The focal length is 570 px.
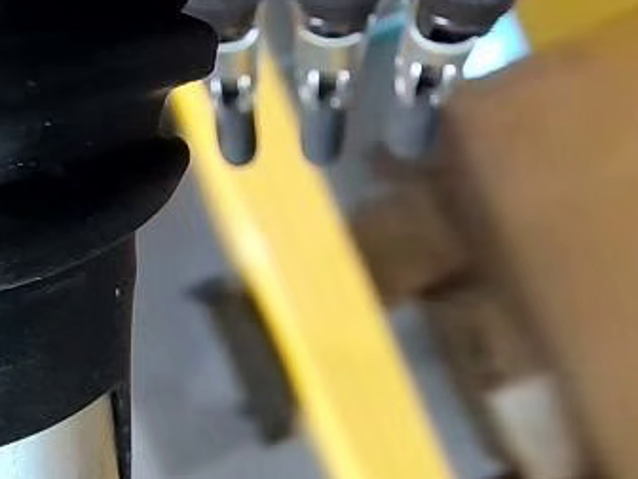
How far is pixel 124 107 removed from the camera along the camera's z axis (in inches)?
2.33

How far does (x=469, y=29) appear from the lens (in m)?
0.130

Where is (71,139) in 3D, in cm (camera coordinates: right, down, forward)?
(-2.5, -1.0, 5.6)

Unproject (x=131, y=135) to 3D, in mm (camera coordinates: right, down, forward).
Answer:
(-21, -12, 63)

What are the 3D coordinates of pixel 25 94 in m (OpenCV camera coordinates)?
(-0.027, -0.013, 0.049)

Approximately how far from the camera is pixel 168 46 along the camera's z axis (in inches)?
2.37

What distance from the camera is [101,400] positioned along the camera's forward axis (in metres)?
0.080

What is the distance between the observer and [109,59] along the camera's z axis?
5.4cm

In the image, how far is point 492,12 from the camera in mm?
114

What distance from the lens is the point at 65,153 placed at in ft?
0.186

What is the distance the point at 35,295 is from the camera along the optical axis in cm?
6.5

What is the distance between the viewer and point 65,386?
0.074 metres
